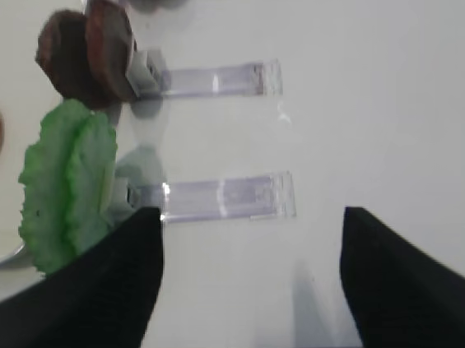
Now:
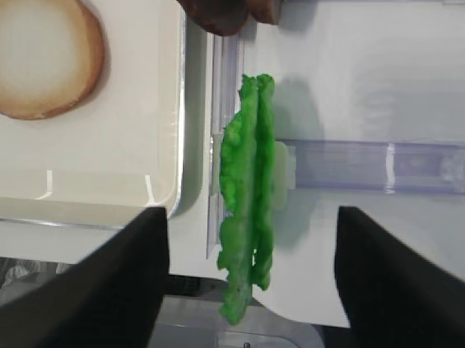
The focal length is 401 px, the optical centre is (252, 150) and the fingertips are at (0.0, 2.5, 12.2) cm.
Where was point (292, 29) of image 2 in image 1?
[144, 116]
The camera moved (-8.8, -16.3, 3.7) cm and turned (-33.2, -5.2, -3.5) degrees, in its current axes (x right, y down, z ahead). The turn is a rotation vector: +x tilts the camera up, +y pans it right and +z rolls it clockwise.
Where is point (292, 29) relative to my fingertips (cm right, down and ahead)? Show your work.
Same point in image 1: (144, 116)
Lens distortion: small
With the camera's turn undone = (144, 116) rotated by (33.2, 5.2, 3.5) degrees = (171, -167)
Parallax in y = -167 − 29 = -196 px
Pixels from centre = -167 − 150 = -317 px
Depth = (focal length × move down − pixels from centre × move ahead) / parallax = (401 × (-16.3) − (-317) × 3.7) / (-196) = (-6536.3 − (-1172.9)) / (-196) = -5363.4 / (-196) = 27.4 cm
Right of the camera = (x − centre x) × depth / focal length = (292 − 252) × 27.4 / 401 = 2.7 cm
Down from the camera = (y − centre y) × depth / focal length = (29 − 150) × 27.4 / 401 = -8.3 cm
Offset = (right, down, depth) − fingertips = (2.7, -8.3, 27.4) − (0.0, 2.5, 12.2) = (2.7, -10.8, 15.2) cm
Is that point where the fingertips would close? no
